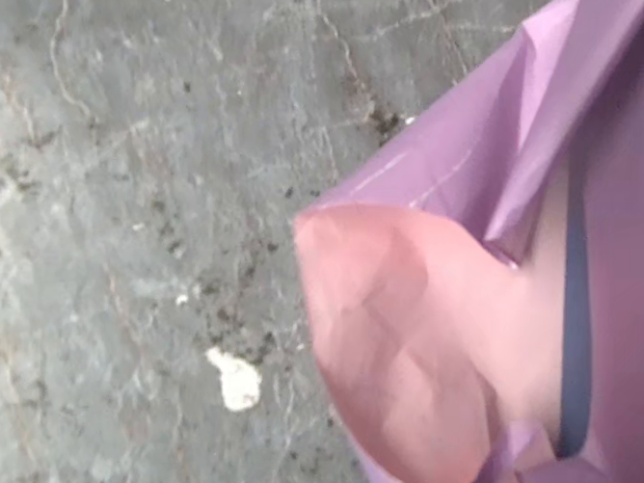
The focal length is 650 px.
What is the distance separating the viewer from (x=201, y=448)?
0.136 m

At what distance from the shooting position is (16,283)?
138 mm

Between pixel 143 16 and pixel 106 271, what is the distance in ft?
0.161

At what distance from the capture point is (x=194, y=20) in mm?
142

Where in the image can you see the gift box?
[576,322]

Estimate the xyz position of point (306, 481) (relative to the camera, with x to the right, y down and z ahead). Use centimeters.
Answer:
(-0.2, 4.5, 13.5)

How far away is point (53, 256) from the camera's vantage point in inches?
5.46

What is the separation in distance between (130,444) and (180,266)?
0.108 feet

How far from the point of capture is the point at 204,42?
0.464 ft

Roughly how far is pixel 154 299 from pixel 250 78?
0.046 meters

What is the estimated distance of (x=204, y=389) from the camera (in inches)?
5.37

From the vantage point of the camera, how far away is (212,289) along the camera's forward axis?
138 millimetres

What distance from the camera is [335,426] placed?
5.33 inches

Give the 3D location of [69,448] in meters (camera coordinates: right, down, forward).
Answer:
(-0.045, 0.036, 0.136)
